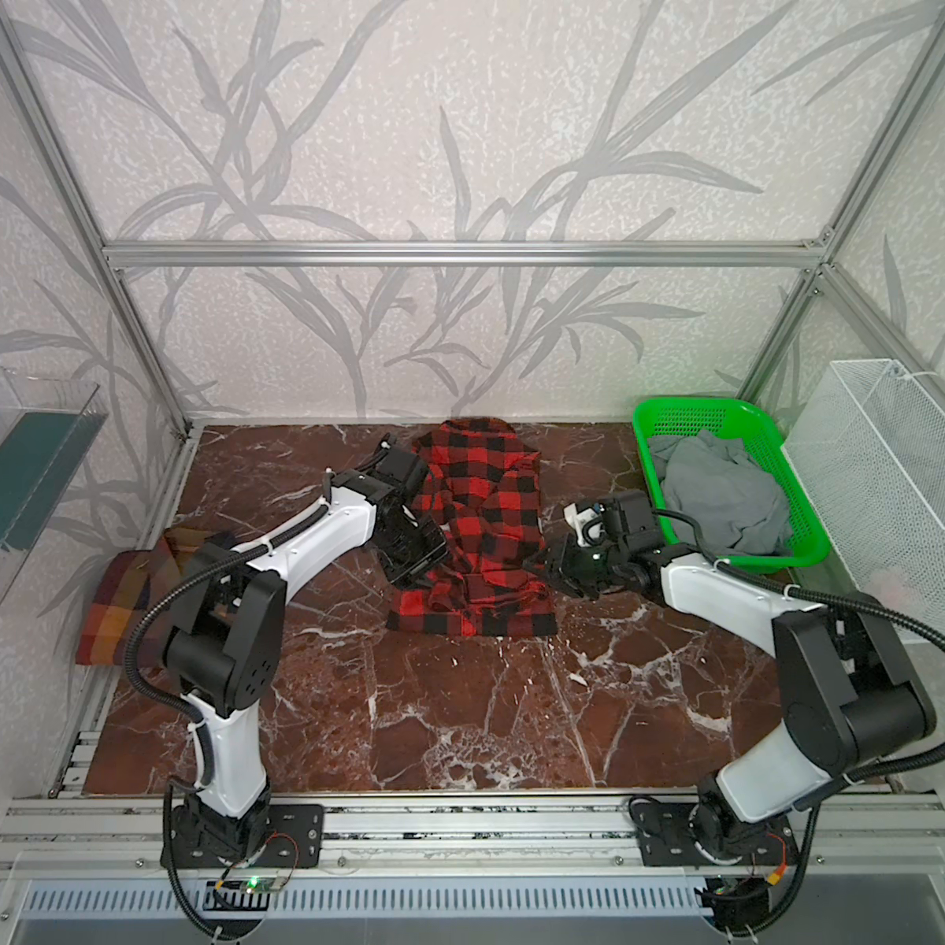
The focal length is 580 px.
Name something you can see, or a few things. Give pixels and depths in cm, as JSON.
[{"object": "aluminium base rail", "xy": [339, 838], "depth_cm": 77.1}, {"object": "grey shirt in basket", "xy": [719, 492], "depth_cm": 106.4}, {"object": "aluminium frame crossbar", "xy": [121, 257], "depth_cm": 96.0}]
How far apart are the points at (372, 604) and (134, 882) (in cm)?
47.3
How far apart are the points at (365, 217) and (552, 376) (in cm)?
49.6
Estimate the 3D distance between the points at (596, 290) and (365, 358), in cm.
46.0
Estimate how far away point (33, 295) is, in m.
0.84
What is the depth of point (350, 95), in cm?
81.2
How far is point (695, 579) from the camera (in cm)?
63.1
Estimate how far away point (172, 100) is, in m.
0.81
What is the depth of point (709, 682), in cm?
89.6
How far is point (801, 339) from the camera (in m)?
1.07
